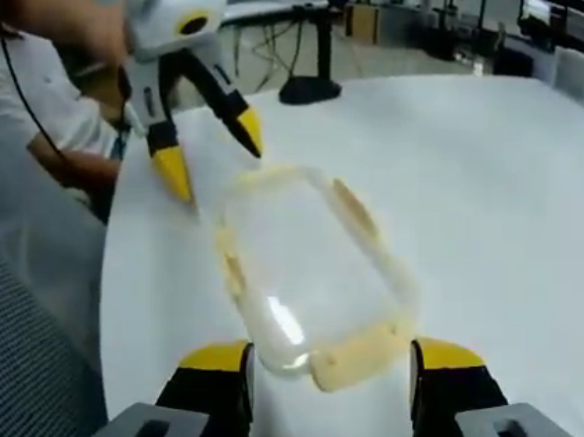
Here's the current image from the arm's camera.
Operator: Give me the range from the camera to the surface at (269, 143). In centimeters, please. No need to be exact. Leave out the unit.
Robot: 35
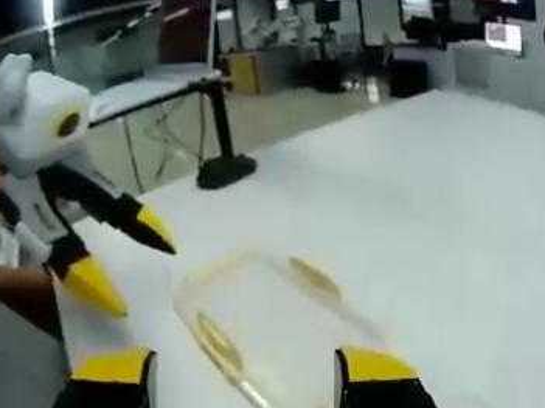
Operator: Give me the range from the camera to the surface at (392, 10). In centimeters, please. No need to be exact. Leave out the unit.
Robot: 413
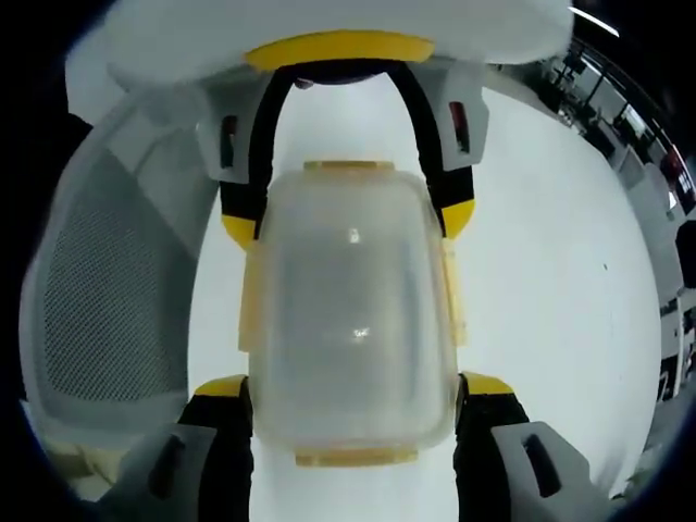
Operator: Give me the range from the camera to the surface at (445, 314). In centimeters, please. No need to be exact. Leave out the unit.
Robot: 14
